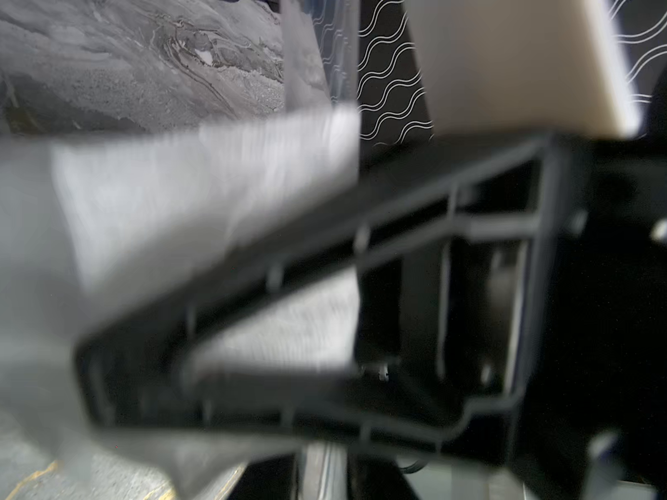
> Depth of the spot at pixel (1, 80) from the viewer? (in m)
0.162
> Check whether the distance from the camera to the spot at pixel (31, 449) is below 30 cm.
Yep
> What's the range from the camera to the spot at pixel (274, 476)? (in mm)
63
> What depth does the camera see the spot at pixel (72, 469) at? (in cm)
15.1
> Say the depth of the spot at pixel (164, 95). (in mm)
250
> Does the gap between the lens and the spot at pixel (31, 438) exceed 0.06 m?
Yep
